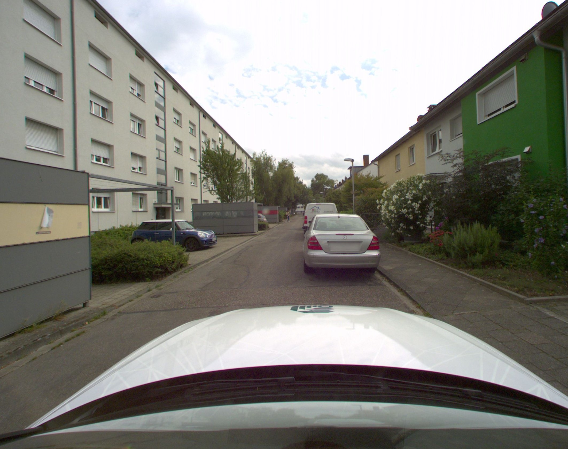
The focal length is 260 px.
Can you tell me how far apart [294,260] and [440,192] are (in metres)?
5.23

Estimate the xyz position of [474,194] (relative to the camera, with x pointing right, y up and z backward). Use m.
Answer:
(6.01, 0.93, -7.55)

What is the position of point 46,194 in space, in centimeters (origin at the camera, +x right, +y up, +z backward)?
(-342, 45, -411)

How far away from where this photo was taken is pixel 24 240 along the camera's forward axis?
12.6 ft

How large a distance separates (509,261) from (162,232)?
1237cm

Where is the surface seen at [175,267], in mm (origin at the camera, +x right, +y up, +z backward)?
(-2793, -1073, -7165)

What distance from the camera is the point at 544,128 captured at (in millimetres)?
6142

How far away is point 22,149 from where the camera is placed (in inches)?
478

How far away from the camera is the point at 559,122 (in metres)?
6.05

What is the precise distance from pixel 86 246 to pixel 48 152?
1239 cm

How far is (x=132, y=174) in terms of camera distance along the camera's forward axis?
1921cm

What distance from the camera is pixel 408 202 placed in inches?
334

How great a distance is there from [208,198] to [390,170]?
22405 millimetres

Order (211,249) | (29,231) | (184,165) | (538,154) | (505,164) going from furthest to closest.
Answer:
(184,165)
(211,249)
(505,164)
(538,154)
(29,231)

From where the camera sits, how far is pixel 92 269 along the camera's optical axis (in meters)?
4.94

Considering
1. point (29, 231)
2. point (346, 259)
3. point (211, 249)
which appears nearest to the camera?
point (29, 231)

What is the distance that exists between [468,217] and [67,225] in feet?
29.8

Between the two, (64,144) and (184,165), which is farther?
(184,165)

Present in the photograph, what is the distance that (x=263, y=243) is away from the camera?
501 inches

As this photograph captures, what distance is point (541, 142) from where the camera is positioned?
6266mm

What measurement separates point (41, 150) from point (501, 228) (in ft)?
61.5

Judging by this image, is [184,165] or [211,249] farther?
[184,165]

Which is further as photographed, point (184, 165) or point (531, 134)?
point (184, 165)
